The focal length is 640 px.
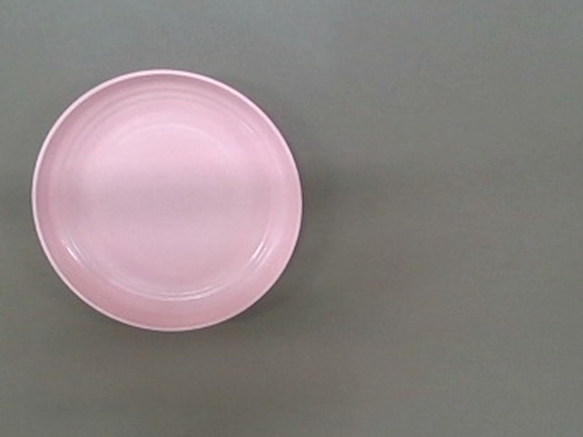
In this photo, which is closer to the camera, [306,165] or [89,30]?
[89,30]

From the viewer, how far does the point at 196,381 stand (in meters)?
0.529

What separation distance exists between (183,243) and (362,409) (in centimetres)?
21.6

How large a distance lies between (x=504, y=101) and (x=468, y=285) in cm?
14.8

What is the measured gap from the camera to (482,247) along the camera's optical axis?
1.714 feet

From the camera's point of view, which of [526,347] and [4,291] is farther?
[526,347]

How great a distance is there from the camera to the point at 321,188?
0.496 m

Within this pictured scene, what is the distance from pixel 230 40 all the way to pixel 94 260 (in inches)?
7.63

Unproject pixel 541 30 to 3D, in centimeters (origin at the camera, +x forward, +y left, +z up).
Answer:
(48.2, -18.0, 13.6)

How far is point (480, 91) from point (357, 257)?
155 mm

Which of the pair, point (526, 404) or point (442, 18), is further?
point (526, 404)

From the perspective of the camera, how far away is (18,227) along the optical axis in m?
0.480

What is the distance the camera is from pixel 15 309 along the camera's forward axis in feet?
1.628

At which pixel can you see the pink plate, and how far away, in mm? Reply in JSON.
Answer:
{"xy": [168, 202], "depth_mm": 483}

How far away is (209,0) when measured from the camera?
453 mm

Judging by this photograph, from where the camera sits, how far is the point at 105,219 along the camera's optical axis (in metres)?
0.480

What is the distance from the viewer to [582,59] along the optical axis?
1.610 ft

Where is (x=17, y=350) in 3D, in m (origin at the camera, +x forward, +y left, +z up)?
(0.506, 0.227, -0.109)
